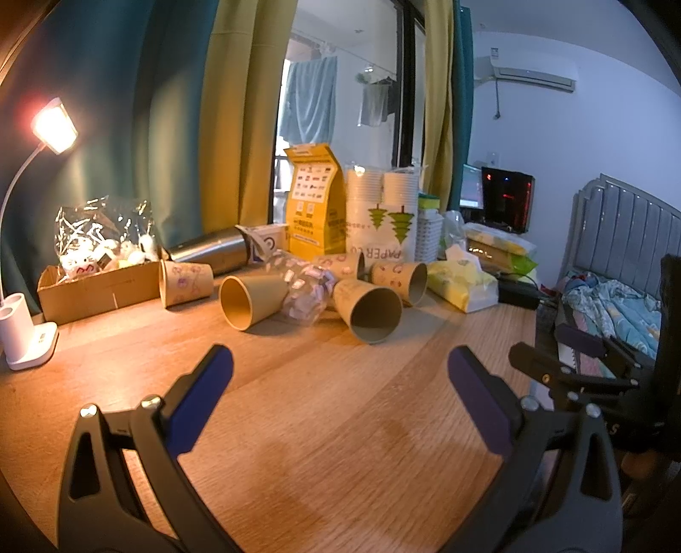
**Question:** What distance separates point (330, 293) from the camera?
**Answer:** Estimated at 36.1 centimetres.

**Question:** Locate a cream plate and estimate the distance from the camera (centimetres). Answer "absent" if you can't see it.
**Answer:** absent

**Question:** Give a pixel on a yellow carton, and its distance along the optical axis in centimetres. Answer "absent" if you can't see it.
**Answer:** (315, 213), 52.9 centimetres

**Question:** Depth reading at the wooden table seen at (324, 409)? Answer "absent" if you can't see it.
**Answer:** The depth is 21.2 centimetres.

